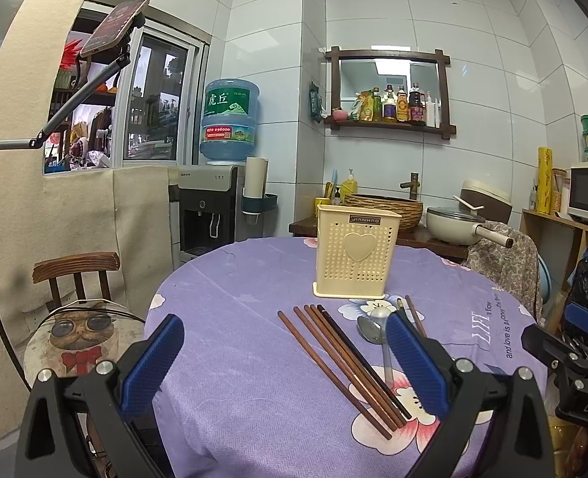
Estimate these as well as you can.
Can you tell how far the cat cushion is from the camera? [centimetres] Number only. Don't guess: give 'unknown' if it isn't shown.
36.8

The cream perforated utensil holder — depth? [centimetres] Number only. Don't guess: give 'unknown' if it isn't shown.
41.7

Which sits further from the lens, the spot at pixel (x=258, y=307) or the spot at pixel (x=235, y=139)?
spot at pixel (x=235, y=139)

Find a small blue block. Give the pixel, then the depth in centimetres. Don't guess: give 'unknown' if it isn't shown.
unknown

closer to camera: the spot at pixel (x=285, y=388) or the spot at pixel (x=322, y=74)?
spot at pixel (x=285, y=388)

